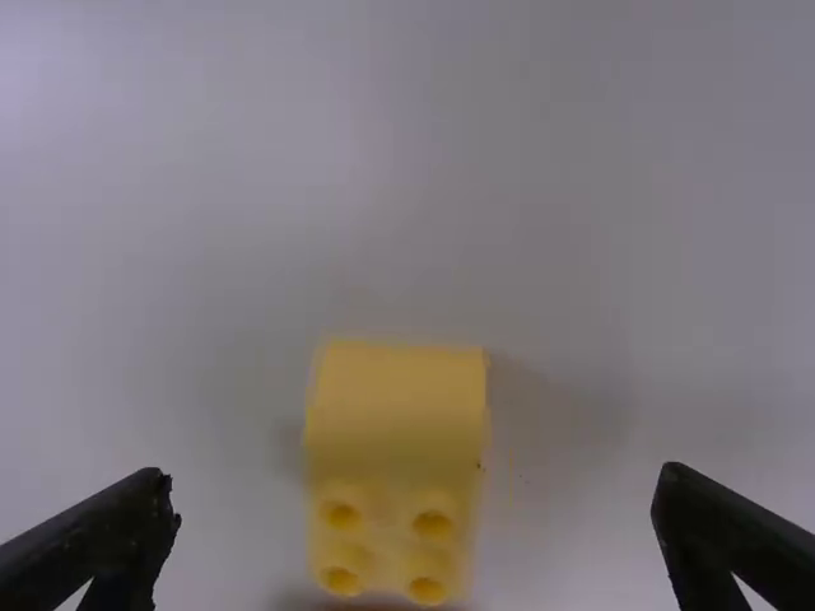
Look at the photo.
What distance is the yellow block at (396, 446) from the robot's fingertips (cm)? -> 1.8 centimeters
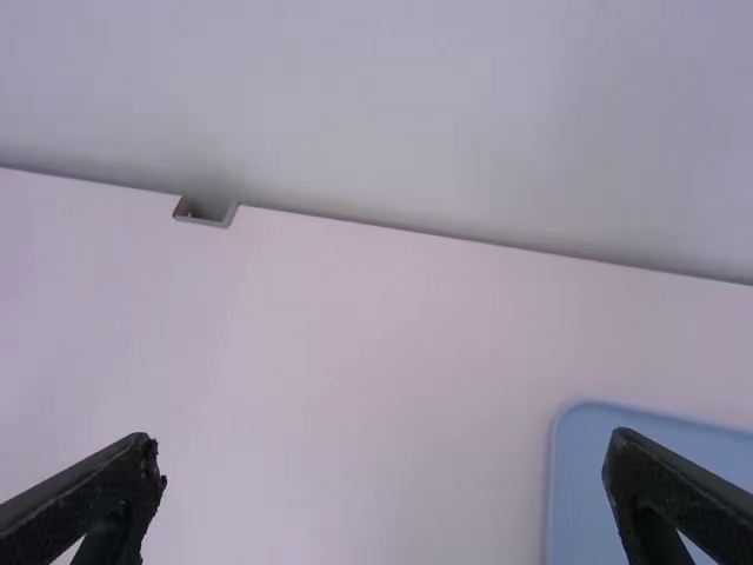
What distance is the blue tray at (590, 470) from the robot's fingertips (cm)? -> 31.7 centimeters
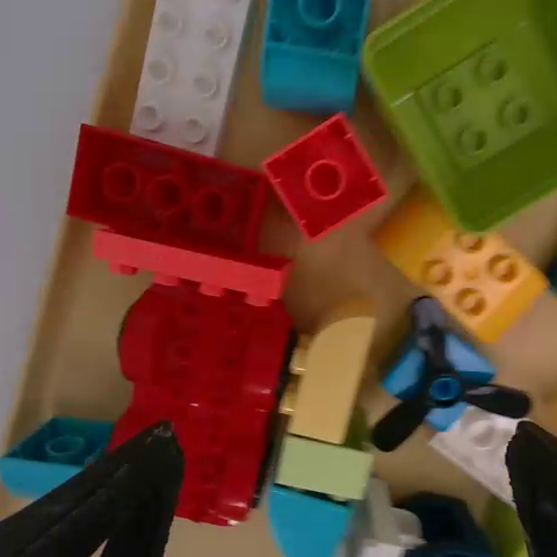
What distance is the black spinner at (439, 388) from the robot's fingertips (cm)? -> 8.3 centimeters
